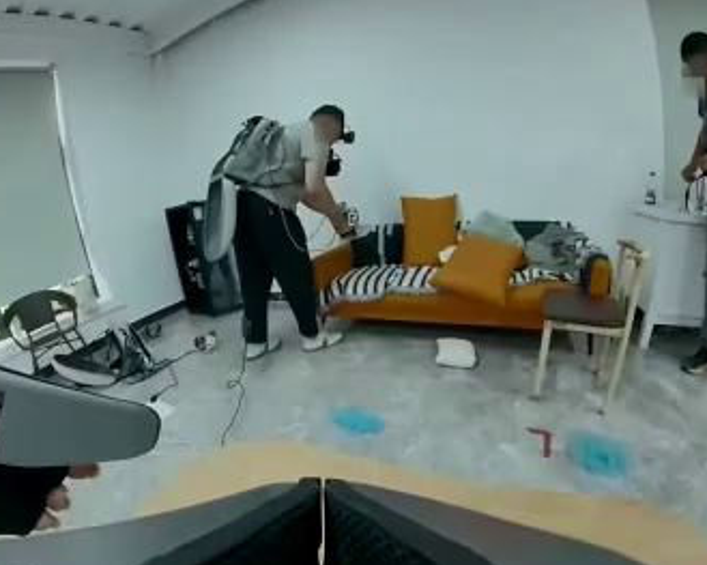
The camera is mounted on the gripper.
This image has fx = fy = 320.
[request] I need to know: is pixel (521, 342) over 1 meter from the camera?
A) Yes
B) No
[reply] A
[request] I need to know: is pixel (276, 323) over 1.1 meters from the camera?
A) Yes
B) No
[reply] A
[request] I need to know: is pixel (127, 432) over 0.069 meters from the camera?
A) Yes
B) No
[reply] A
[request] I need to know: is pixel (503, 493) over 0.9 meters from the camera?
A) No
B) Yes
[reply] A
[request] I need to know: is pixel (372, 213) over 1.5 meters from the camera?
A) Yes
B) No
[reply] A
[request] I need to know: is pixel (162, 80) over 4 meters from the camera?
A) No
B) Yes
[reply] A
[request] What's the depth of pixel (145, 263) in this frame?
A) 5.20 meters
B) 2.73 meters
C) 1.43 meters
[reply] B
